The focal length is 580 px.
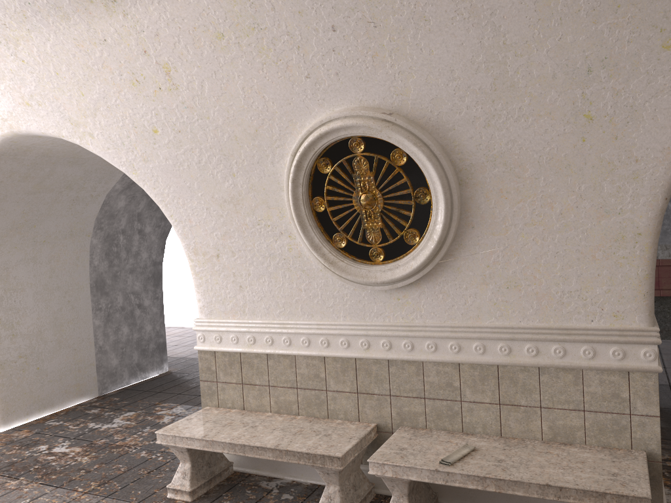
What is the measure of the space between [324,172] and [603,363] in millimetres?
2101

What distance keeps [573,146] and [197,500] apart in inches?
137

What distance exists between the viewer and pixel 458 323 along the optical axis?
382 centimetres

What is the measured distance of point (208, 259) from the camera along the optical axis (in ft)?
15.2

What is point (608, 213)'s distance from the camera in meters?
3.31

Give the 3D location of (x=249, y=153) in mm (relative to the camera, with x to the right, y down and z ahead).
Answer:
(-602, -690, 4094)

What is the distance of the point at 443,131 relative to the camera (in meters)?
3.49

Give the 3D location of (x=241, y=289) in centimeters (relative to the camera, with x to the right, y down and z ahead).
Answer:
(-74, 30, 454)

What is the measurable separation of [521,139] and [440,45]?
0.71 meters

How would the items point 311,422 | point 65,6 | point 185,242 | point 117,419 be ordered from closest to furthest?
1. point 65,6
2. point 311,422
3. point 185,242
4. point 117,419

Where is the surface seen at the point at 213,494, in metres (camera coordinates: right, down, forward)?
(-0.90, 1.79, 4.29)

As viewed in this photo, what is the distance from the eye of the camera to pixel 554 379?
11.8ft

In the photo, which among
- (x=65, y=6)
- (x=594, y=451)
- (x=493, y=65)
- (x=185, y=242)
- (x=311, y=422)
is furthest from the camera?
(x=185, y=242)

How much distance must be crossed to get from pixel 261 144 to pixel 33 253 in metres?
3.77

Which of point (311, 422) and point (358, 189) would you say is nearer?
point (358, 189)

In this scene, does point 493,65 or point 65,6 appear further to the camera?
point 65,6

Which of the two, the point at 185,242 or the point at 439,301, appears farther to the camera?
the point at 185,242

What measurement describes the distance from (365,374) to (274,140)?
1765mm

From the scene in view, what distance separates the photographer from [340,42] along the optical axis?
3379mm

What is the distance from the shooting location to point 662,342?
817 centimetres

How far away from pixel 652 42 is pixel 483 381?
217 centimetres

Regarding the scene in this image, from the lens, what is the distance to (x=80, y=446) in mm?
5465

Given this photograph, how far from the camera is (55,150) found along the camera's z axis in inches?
219
